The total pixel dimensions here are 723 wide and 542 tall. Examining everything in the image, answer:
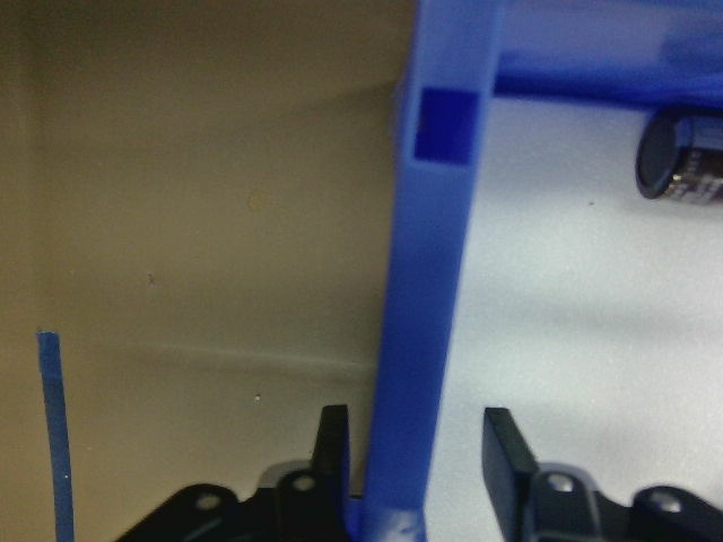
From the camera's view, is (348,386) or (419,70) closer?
(419,70)

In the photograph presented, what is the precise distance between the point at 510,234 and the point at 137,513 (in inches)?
8.75

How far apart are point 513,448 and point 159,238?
16.4 cm

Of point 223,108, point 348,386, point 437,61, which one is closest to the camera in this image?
point 437,61

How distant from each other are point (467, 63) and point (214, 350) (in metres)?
0.193

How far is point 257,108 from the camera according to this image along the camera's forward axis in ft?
0.669

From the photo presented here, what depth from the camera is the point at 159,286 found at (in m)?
0.226

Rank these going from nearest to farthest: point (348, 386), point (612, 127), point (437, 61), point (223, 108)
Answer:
point (437, 61)
point (612, 127)
point (223, 108)
point (348, 386)

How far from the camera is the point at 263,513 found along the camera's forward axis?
103 millimetres

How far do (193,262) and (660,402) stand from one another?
0.201m

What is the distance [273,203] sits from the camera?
214mm

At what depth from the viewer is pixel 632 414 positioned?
0.701 feet

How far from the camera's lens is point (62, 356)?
0.236 meters

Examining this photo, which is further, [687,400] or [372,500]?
[687,400]

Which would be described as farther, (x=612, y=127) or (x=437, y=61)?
(x=612, y=127)

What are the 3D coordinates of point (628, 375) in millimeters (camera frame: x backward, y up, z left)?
(-209, -42, -105)

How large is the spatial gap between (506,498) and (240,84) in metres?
0.170

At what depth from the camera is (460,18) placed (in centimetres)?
6.9

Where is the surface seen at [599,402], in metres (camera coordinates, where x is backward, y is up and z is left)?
(-0.212, -0.053, -0.095)

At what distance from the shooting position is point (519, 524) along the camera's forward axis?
0.374 ft

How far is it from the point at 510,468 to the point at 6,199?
22.0cm

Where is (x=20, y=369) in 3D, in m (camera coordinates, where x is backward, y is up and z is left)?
(-0.238, -0.045, 0.158)

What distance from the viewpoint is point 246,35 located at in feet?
0.646
